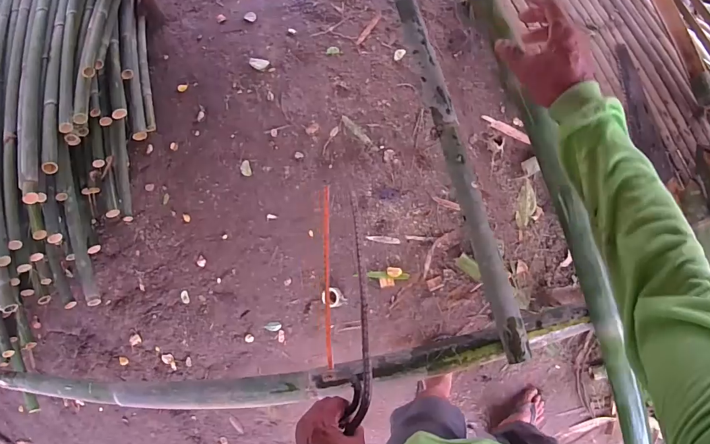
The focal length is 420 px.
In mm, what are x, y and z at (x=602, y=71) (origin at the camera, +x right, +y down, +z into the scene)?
(531, -318, 742)

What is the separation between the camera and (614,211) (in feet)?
1.03

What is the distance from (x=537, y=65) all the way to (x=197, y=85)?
4.825 ft

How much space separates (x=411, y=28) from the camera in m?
0.76

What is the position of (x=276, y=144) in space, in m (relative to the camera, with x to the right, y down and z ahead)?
(-0.279, -0.263, 1.420)

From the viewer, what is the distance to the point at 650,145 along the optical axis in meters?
0.69

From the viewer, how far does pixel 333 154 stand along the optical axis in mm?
1394

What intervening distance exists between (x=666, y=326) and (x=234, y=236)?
129.5 centimetres

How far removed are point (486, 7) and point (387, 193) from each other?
80.5 centimetres

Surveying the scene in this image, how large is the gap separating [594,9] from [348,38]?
94.5cm

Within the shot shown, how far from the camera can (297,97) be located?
4.778ft

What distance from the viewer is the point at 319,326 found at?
4.236ft

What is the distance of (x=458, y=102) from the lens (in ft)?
4.47

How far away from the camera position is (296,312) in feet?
4.28

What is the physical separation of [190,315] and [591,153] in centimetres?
130.9

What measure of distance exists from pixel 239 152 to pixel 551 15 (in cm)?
125.5

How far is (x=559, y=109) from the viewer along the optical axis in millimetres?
346

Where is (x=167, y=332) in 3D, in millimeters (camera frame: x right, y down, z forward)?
(-654, 390, 1297)
